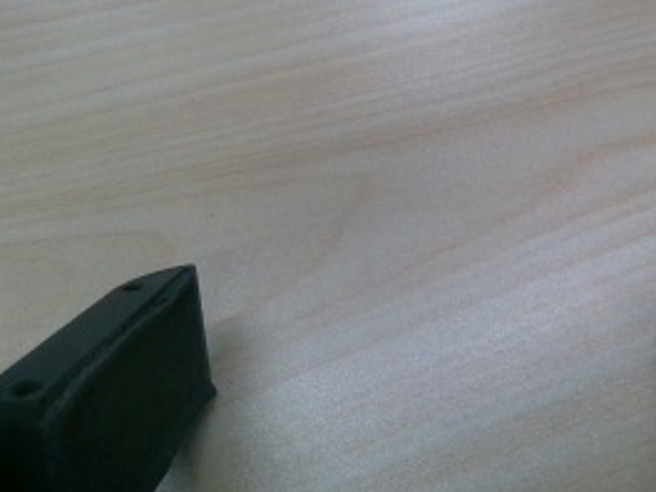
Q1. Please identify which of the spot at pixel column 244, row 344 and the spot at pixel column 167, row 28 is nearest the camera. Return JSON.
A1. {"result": "spot at pixel column 244, row 344"}

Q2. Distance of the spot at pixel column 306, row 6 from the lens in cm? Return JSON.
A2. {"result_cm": 15.3}

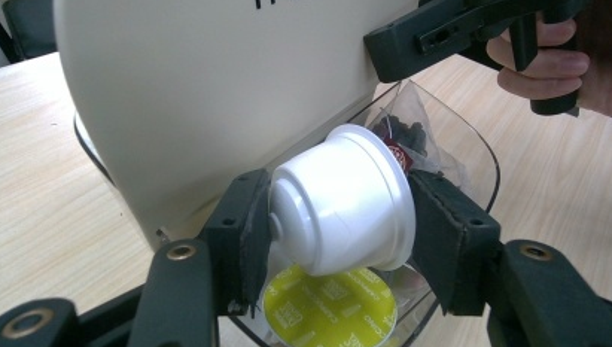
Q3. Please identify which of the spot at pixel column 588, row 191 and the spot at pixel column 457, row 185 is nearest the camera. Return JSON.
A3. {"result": "spot at pixel column 457, row 185"}

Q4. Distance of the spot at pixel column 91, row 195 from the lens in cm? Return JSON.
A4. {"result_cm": 25.9}

